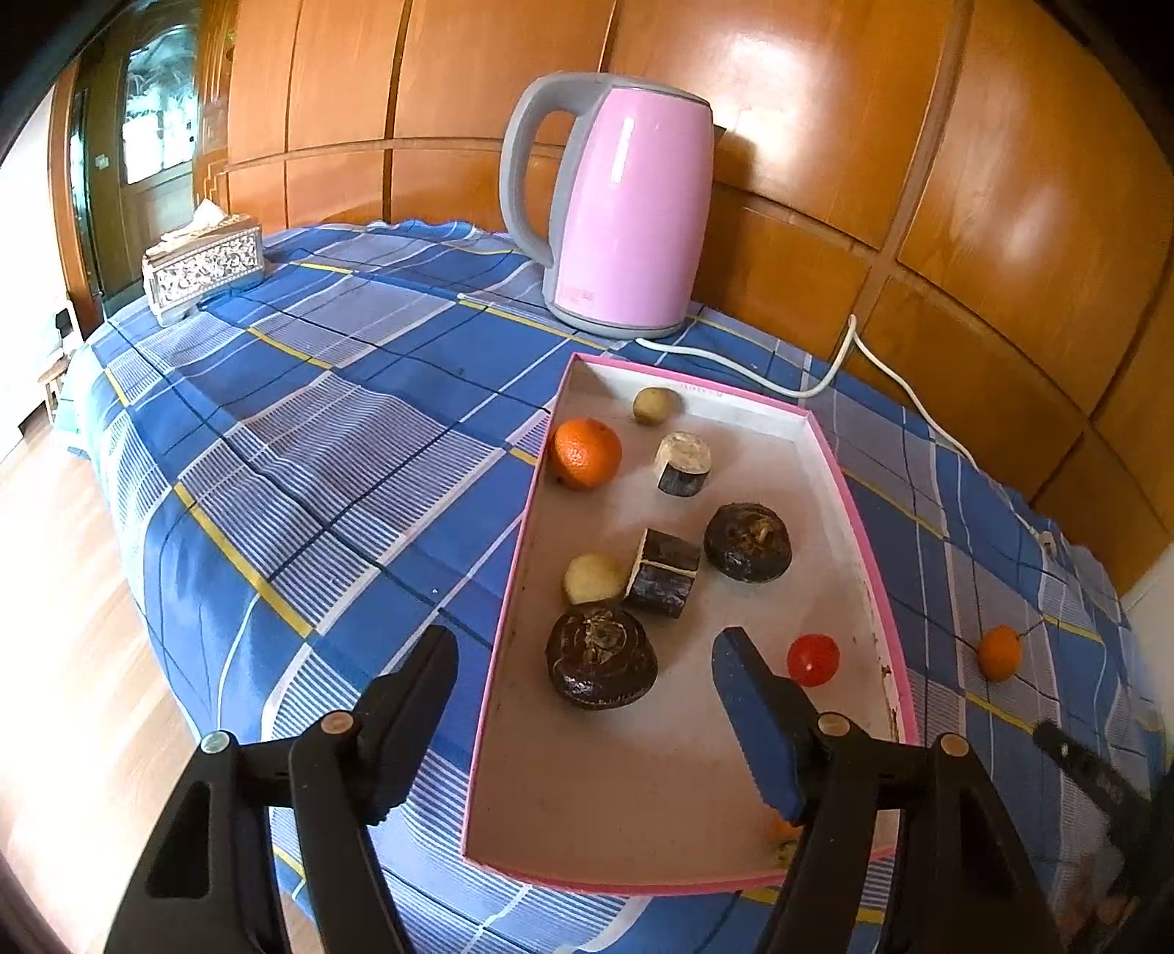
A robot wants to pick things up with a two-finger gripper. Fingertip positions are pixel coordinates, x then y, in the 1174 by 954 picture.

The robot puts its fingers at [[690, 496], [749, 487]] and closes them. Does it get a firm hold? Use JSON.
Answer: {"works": false, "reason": "finger_hits_object"}

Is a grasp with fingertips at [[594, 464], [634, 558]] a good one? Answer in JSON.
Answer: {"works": false, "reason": "misses"}

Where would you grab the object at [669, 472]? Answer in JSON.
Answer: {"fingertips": [[636, 457], [719, 492]]}

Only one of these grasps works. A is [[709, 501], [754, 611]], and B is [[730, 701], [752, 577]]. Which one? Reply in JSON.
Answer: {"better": "A", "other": "finger_hits_object"}

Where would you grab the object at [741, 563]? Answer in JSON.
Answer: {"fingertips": [[690, 516], [796, 589]]}

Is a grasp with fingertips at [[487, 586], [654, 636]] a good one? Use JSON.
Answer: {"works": false, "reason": "slips"}

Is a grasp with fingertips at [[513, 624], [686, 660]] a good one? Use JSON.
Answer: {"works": false, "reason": "blocked"}

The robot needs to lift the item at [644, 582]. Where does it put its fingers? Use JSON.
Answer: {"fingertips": [[565, 718], [627, 548]]}

